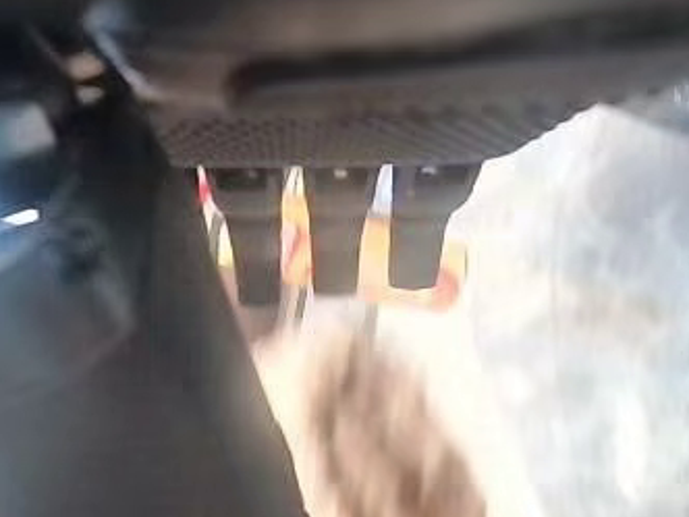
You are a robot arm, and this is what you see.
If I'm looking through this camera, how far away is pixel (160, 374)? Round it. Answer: about 0.06 metres
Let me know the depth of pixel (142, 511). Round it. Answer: about 0.06 metres
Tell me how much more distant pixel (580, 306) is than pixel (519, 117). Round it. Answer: about 0.78 metres
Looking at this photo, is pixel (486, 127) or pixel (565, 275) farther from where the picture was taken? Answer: pixel (565, 275)
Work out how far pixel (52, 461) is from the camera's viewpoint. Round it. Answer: about 0.06 metres
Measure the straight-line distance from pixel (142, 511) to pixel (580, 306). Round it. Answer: about 0.85 metres
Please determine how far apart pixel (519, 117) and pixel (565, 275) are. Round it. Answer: about 0.87 metres
